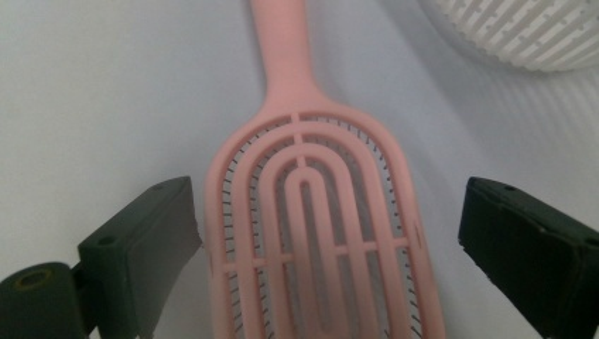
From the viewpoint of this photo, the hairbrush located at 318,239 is 106 mm away.
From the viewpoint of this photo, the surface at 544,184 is 139 mm away.
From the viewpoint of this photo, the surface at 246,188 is 113 mm away.
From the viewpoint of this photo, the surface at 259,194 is 113 mm away.
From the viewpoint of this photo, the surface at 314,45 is 157 mm away.
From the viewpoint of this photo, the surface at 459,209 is 138 mm away.
